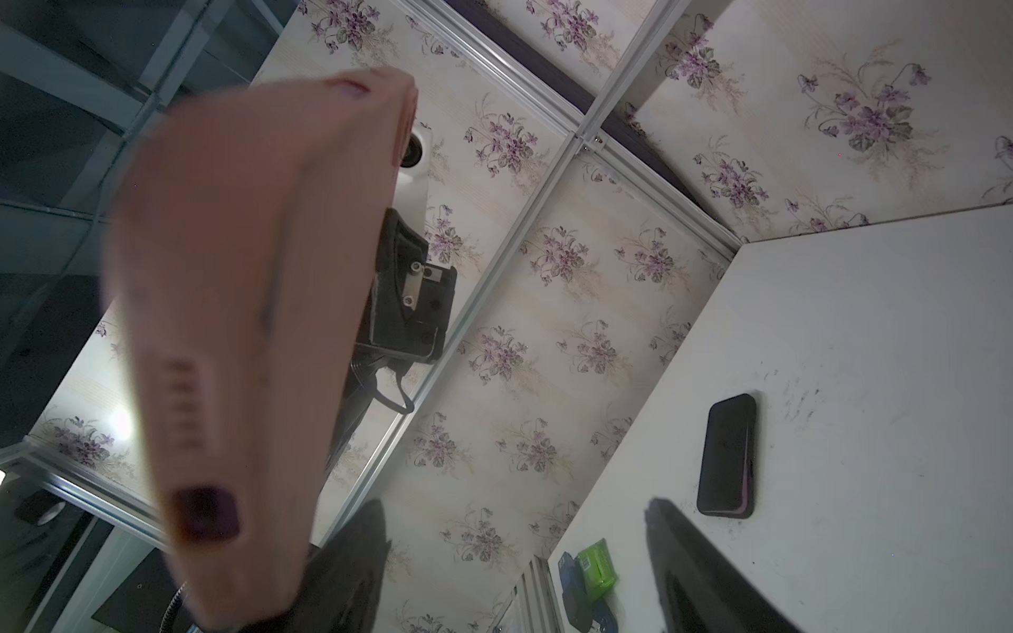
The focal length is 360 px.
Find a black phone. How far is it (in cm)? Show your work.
Position in the image: (723, 493)
Edge pixels: (725, 516), (728, 399)
Size in the image = sqrt((728 - 725)^2 + (516 - 399)^2) = 117 px
True size: about 14.7 cm
Distance from the camera = focal length * true size / size in the image = 360 * 14.7 / 117 = 45.2 cm
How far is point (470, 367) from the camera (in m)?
0.73
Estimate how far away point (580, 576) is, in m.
0.55
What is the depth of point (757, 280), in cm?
60.8
